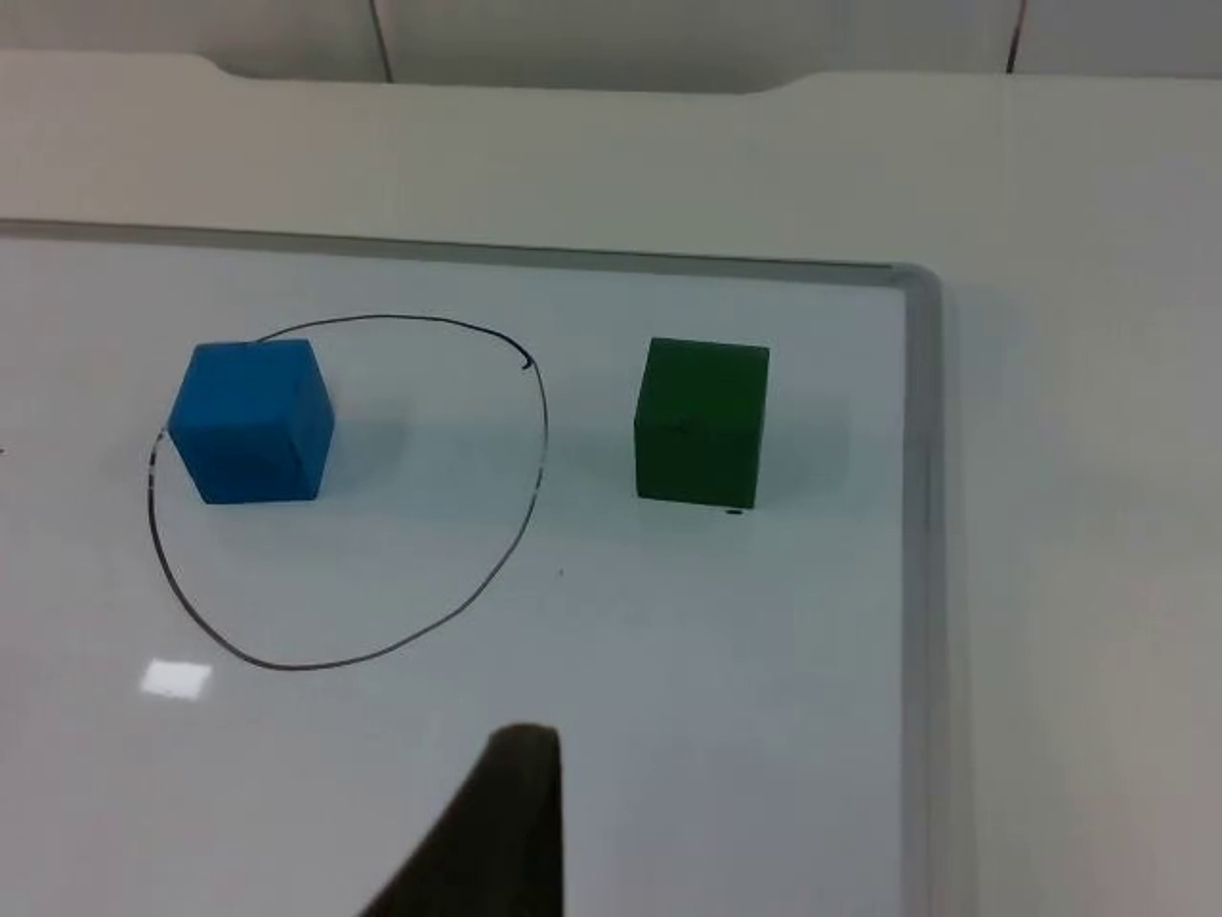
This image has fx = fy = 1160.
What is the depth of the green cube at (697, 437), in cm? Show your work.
Actual span ≈ 6.6 cm
Edges: (692, 503), (706, 343)
Span in pixels = √((706 - 692)² + (503 - 343)²) = 161 px
Distance from the camera = focal length · actual span / span in pixels = 1160 · 6.6 / 161 = 47.6 cm
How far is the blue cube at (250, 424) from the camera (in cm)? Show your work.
Actual span ≈ 6.8 cm
Edges: (247, 342), (254, 503)
Span in pixels = √((254 - 247)² + (503 - 342)²) = 161 px
Distance from the camera = focal length · actual span / span in pixels = 1160 · 6.8 / 161 = 49.0 cm
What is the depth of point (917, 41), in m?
0.711
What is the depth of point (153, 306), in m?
0.605
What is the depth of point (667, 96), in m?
0.716
